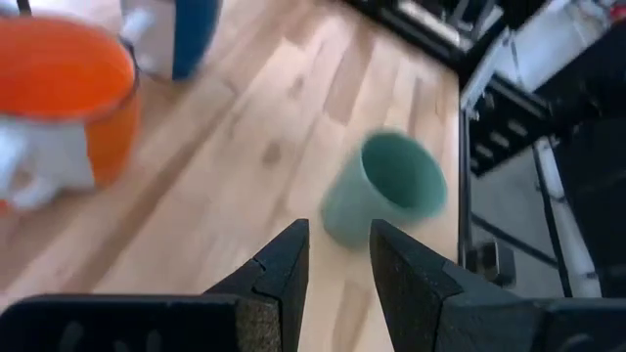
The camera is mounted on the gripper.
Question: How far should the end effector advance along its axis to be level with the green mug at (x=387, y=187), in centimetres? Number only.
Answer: 21.3

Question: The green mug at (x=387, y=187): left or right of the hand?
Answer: right

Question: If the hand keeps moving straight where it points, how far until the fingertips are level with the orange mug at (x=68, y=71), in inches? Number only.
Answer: 5.5

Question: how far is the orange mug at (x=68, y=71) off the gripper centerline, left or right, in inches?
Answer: 7.4 left

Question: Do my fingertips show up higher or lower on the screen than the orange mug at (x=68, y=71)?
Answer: lower

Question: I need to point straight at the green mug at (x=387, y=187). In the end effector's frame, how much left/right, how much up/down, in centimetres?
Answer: 6.5 right, 6.6 down

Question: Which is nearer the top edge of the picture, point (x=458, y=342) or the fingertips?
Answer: the fingertips

